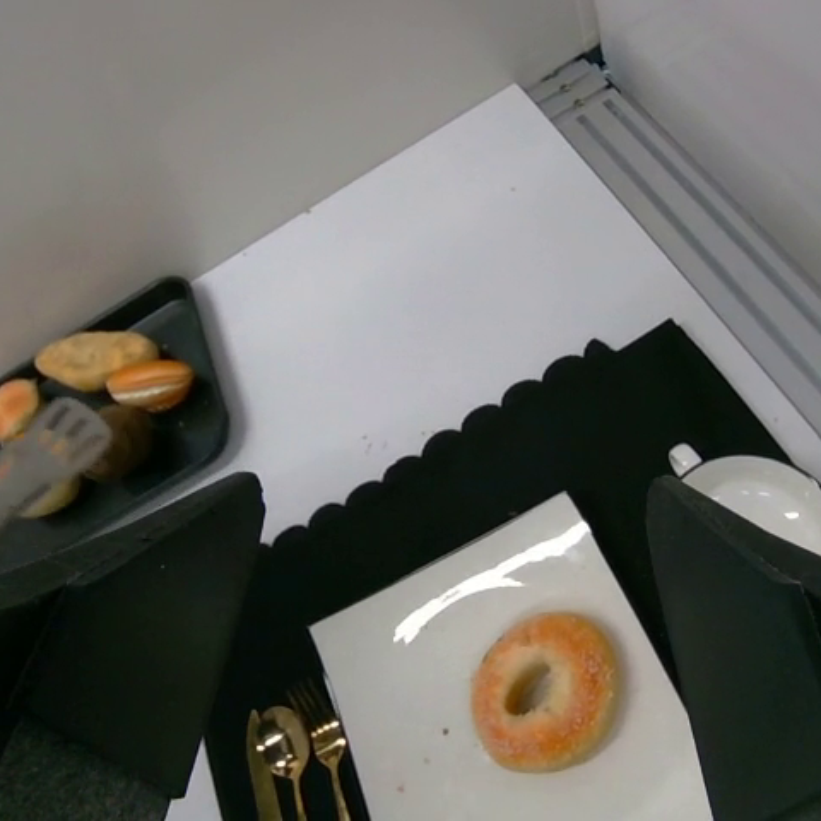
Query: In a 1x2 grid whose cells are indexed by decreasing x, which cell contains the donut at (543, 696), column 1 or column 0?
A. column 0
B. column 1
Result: A
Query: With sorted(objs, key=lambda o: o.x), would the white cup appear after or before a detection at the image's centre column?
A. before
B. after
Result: B
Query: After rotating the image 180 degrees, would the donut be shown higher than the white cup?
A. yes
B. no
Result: A
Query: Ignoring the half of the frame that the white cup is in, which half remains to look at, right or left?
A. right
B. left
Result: B
